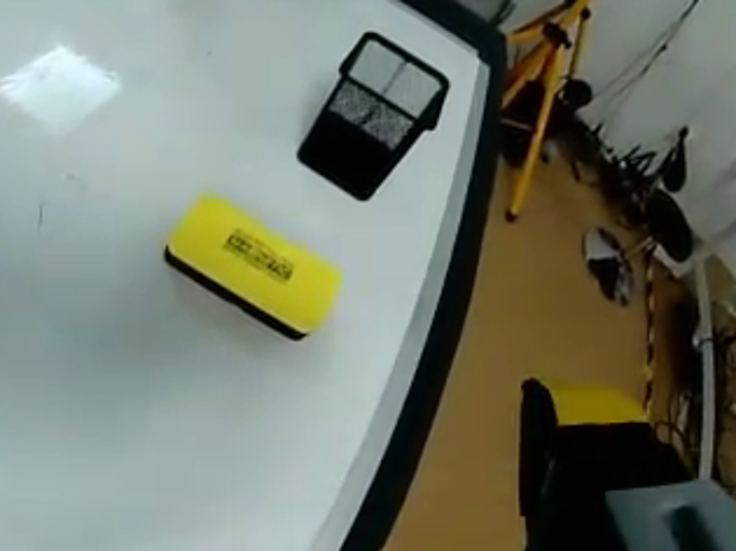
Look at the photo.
1. Let me know the depth of point (582,92). Tell me briefly.
Maybe 1.894 m.
2. Let me know the depth of point (639,255). Tell me briefly.
Maybe 2.235 m.
3. Let me know the depth of point (15,248). Tell me briefly.
Maybe 0.249 m.
4. Let me know the depth of point (1,321). Tell me briefly.
Maybe 0.228 m.
